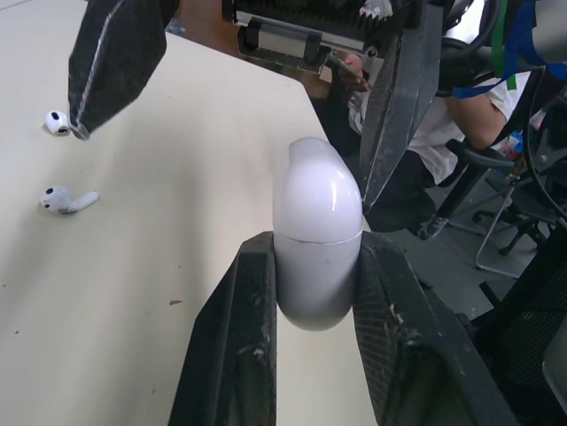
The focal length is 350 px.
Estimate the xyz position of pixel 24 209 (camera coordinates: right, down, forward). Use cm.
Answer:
(-14.3, -0.2, 18.8)

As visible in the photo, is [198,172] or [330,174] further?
[198,172]

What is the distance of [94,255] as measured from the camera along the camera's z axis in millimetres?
186

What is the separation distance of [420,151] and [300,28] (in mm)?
954

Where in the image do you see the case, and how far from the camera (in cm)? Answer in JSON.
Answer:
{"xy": [317, 221], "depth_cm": 7.2}

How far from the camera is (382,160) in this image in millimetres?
94

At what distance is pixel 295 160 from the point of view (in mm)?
81

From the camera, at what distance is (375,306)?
0.068 m

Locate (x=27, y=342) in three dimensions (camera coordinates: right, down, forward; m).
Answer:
(-0.107, 0.054, 0.143)

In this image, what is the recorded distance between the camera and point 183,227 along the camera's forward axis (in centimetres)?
22.8

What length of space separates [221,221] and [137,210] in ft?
0.183

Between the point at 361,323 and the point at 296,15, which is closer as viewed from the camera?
the point at 361,323

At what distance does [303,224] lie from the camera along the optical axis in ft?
0.240

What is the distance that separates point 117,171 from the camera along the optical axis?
0.809 ft

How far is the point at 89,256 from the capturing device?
0.604 feet

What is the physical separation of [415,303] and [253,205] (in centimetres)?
21.7

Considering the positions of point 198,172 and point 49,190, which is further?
point 198,172

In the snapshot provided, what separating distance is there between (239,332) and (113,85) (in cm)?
7.4
